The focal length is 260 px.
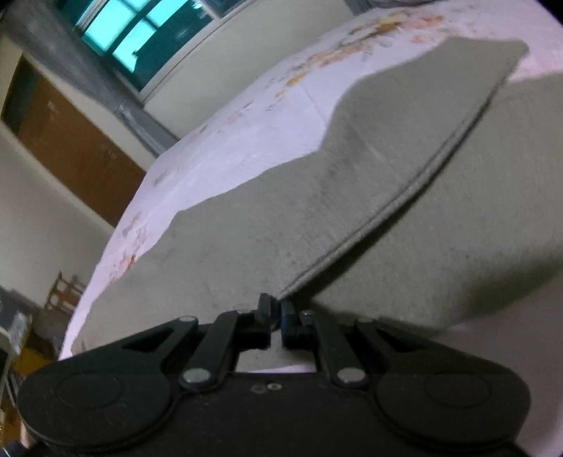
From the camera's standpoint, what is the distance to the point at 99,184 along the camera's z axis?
1942mm

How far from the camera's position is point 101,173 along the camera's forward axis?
6.130 feet

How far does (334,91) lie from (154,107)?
1.74 m

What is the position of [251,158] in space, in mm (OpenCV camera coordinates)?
(-43, -131, 401)

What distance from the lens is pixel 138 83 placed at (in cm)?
149.1

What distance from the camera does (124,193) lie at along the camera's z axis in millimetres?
2035

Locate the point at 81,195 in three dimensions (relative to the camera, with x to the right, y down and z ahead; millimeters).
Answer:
(-1898, -439, 1998)

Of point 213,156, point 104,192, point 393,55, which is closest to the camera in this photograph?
point 393,55

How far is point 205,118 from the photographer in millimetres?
1652

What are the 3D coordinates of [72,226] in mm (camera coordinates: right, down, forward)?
(-1959, -139, 1944)

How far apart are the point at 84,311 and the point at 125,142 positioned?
1.59m

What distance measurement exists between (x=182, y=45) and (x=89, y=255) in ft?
6.46

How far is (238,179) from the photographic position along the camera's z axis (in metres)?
0.38

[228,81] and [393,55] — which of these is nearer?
[393,55]

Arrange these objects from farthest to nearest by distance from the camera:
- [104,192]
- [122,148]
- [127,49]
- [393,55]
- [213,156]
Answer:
[104,192], [122,148], [127,49], [213,156], [393,55]

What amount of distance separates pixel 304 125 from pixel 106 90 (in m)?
1.77

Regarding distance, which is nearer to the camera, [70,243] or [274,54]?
[274,54]

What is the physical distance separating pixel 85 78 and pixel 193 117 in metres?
0.91

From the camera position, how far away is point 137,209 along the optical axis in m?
0.88

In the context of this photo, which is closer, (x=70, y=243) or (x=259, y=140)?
(x=259, y=140)

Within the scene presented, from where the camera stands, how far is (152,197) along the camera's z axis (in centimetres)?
81.9

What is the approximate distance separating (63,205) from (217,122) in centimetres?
214.9

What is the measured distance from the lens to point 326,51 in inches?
23.70
